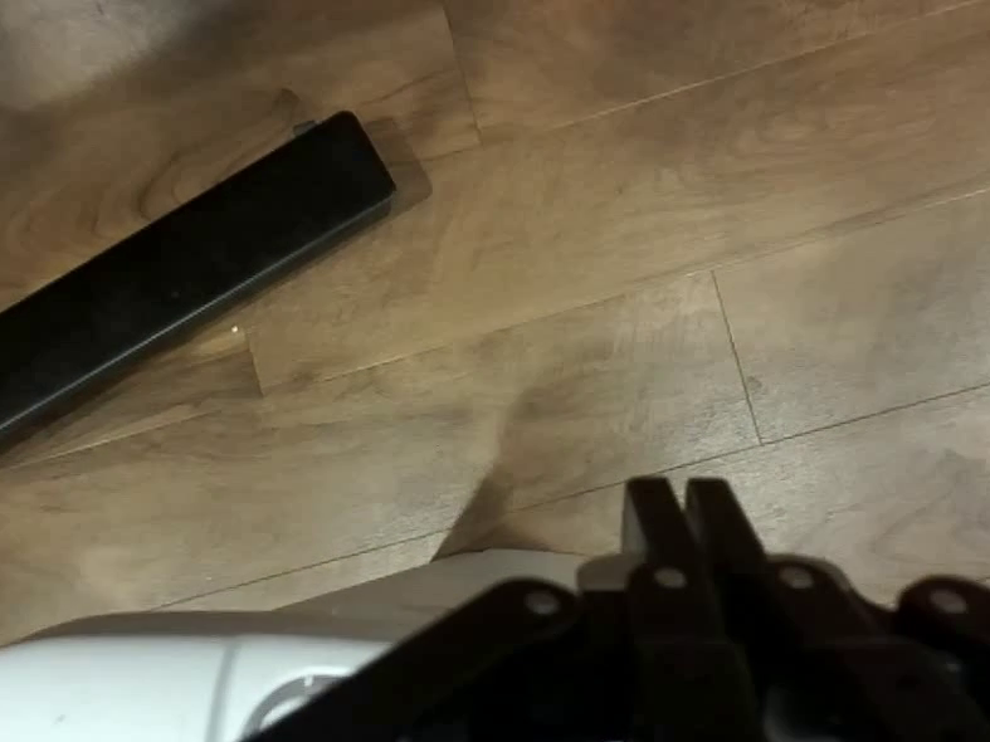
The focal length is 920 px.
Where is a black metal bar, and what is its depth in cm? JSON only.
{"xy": [63, 341], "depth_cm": 72.5}
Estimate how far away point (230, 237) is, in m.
0.719
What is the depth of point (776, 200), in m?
0.769
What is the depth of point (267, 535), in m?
0.807
